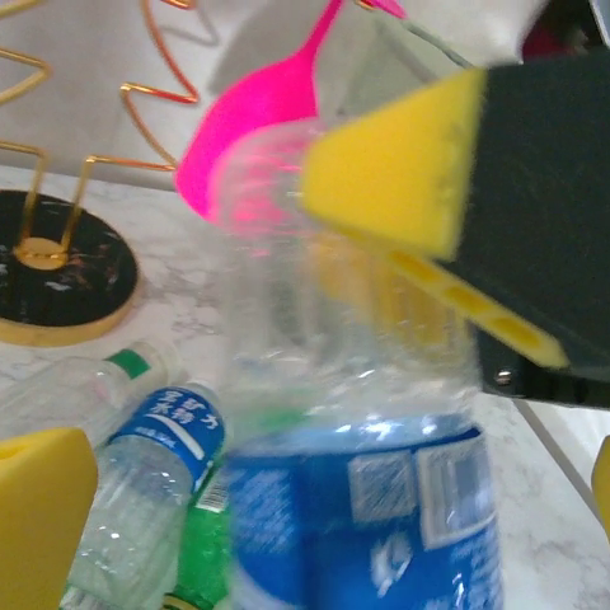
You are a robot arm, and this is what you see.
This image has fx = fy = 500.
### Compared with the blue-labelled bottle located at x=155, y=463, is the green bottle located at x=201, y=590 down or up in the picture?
down

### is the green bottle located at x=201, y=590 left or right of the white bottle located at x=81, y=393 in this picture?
right

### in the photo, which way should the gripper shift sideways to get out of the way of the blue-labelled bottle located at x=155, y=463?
right

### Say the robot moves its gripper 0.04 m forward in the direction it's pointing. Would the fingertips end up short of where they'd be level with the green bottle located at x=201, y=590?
yes

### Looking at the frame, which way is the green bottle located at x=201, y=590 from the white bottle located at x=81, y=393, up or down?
down

